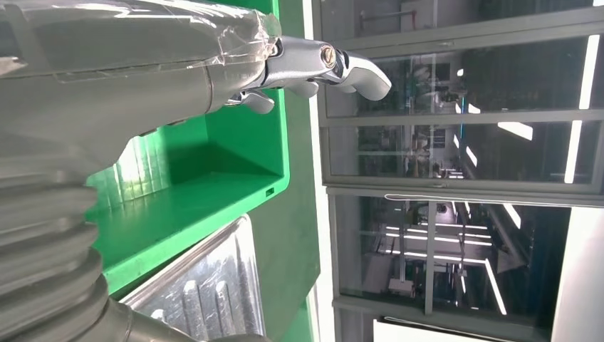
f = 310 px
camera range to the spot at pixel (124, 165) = 29.3 cm
